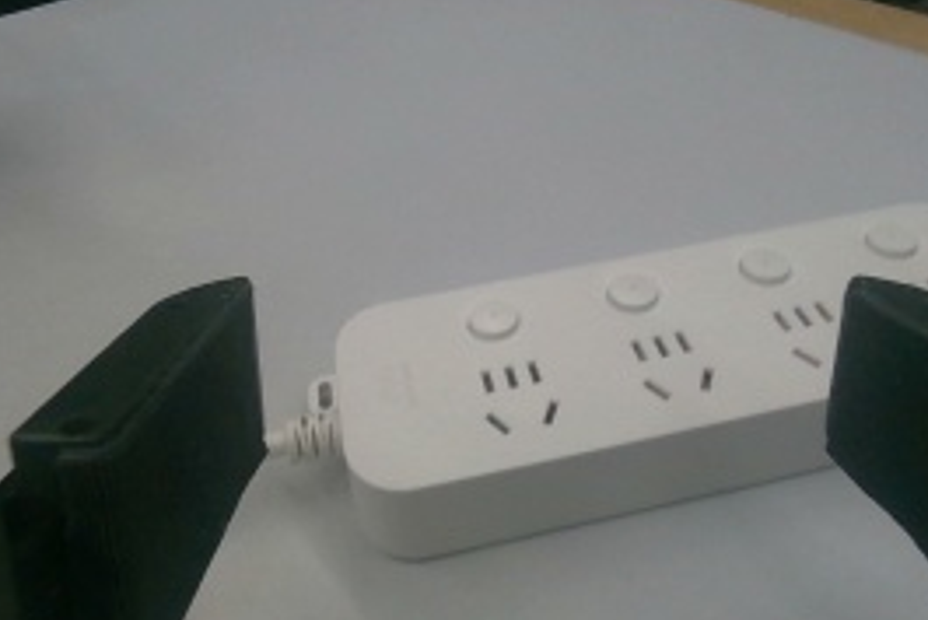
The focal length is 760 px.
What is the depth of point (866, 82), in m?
0.375
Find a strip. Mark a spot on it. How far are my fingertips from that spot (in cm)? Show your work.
Where the fingertips would meet: pixel (521, 317), depth ≈ 11.2 cm
Strip: pixel (698, 369), depth ≈ 19.9 cm
Forward = object depth − fingertip depth = 19.9 − 11.2 = 8.7 cm
Right of the fingertips ≈ 5.3 cm
Down from the fingertips ≈ 1.9 cm
Straight-line distance = √(forward² + right² + down²) = √(8.7² + 5.3² + 1.9²) = 10.4 cm
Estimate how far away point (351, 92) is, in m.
0.405
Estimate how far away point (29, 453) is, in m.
0.063
